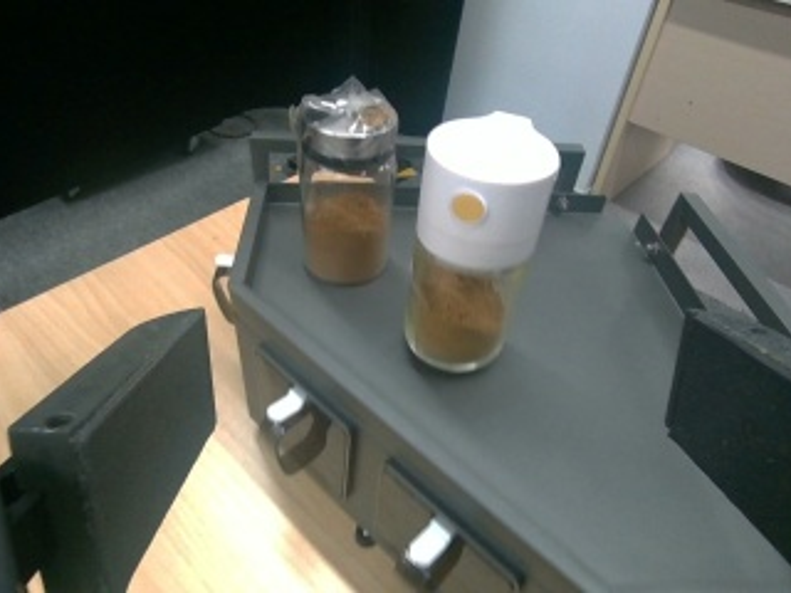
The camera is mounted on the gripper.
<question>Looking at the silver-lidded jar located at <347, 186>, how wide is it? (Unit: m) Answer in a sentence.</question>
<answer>A gripper closing on the silver-lidded jar located at <347, 186> needs an opening of about 0.061 m.</answer>
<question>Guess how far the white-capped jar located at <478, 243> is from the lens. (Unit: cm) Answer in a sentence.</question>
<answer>The distance from the camera to the white-capped jar located at <478, 243> is 26.6 cm.</answer>
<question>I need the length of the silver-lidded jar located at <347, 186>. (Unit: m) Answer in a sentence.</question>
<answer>Taking its longest dimension, the silver-lidded jar located at <347, 186> measures about 0.126 m.</answer>
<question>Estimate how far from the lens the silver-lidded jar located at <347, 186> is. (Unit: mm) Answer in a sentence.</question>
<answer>The distance from the camera to the silver-lidded jar located at <347, 186> is 331 mm.</answer>
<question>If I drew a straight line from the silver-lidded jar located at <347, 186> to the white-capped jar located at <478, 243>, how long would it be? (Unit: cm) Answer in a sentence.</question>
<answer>The estimated distance from the white-capped jar located at <478, 243> to the silver-lidded jar located at <347, 186> is 10.4 cm.</answer>
